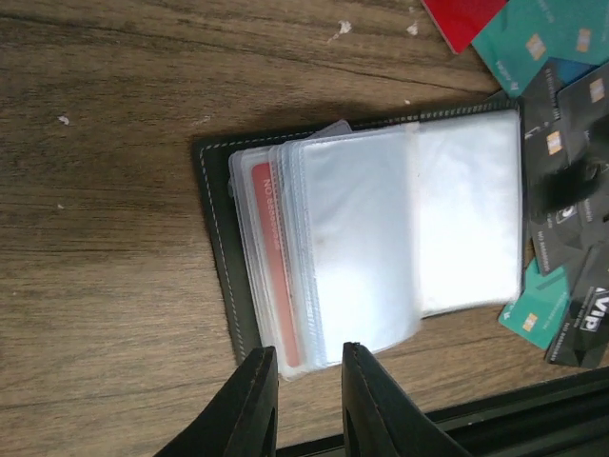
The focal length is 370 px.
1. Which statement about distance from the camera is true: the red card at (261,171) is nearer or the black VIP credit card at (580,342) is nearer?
the red card is nearer
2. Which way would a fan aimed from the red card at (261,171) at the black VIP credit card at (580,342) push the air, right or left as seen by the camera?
right
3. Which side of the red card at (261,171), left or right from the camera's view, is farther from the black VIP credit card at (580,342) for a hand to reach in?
left
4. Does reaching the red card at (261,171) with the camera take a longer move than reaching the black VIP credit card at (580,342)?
no
